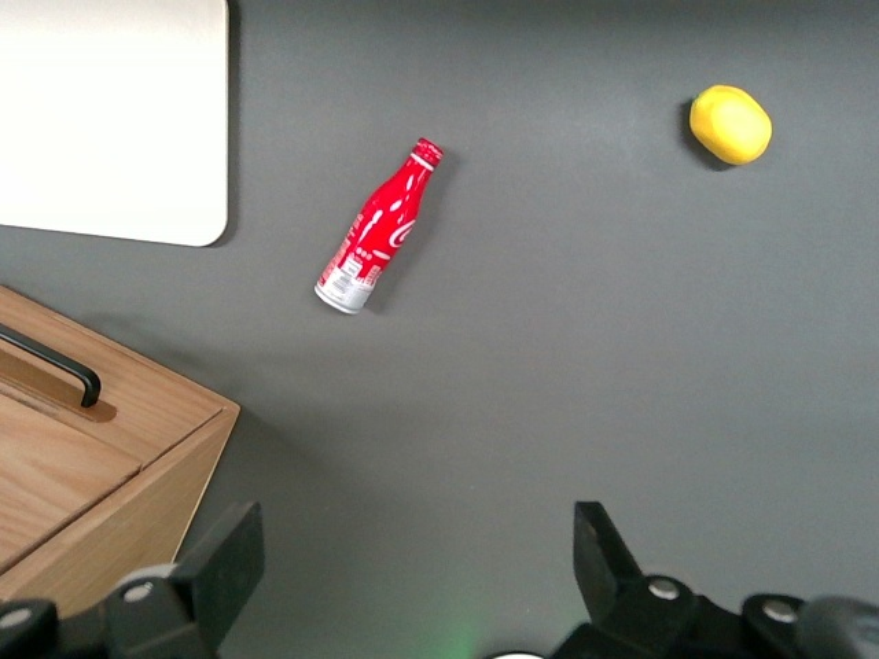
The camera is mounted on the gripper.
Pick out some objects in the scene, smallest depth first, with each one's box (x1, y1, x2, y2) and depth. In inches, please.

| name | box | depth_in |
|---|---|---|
| wooden drawer cabinet | [0, 287, 239, 615] | 16.1 |
| yellow lemon | [689, 85, 772, 165] | 18.6 |
| red bottle | [315, 139, 444, 314] | 20.0 |
| silver laptop | [0, 0, 228, 246] | 21.5 |

